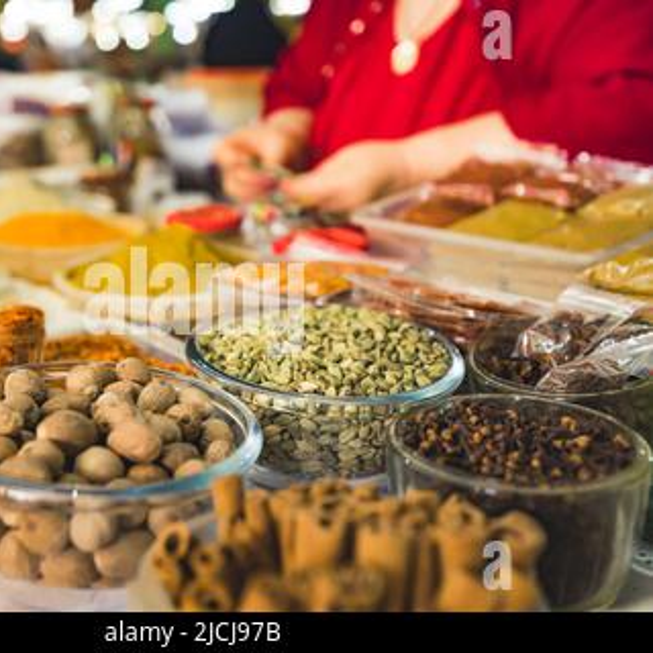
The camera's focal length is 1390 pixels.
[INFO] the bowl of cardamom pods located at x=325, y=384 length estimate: 16.1 cm
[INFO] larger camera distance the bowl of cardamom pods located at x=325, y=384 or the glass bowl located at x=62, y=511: the bowl of cardamom pods
